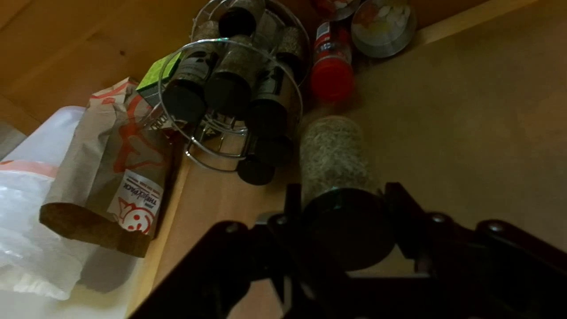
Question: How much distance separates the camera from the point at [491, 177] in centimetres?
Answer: ~29.7 cm.

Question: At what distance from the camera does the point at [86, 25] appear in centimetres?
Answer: ~54.6 cm.

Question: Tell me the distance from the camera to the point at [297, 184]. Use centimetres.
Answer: ~16.3 cm.

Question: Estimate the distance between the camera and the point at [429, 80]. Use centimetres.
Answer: ~40.4 cm.

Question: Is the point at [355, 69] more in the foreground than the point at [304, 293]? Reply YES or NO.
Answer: NO.

